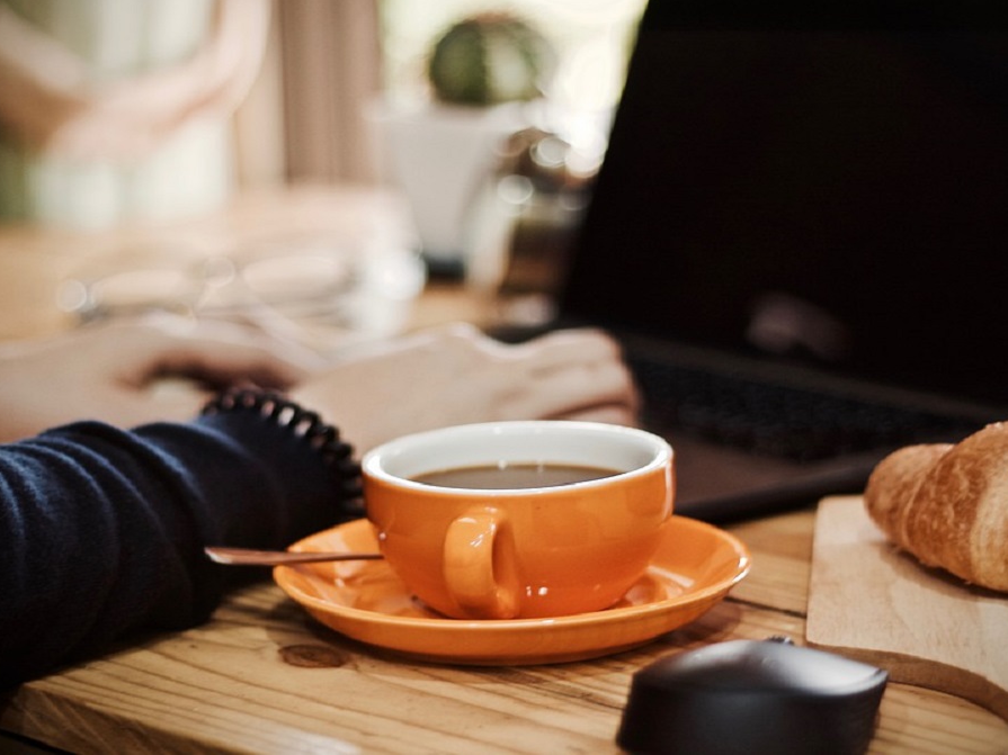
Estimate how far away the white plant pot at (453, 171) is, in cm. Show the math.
Edges: (453, 107), (454, 265)
Real span ~ 18.4 cm
Apparent span = sqrt((454 - 453)**2 + (265 - 107)**2) = 158 px
Focal length ~ 1160 px
Distance = focal length * real span / apparent span = 1160 * 18.4 / 158 = 135.1 cm
